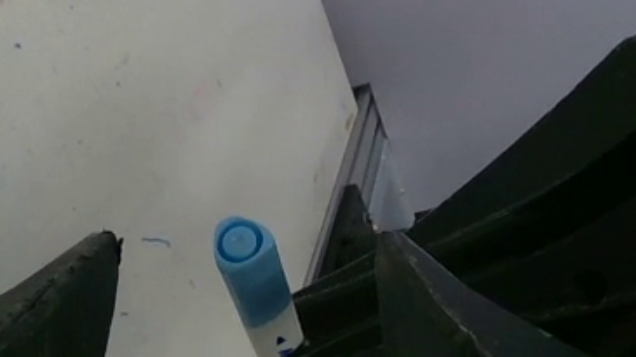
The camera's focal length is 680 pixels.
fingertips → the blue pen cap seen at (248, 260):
0.010 m
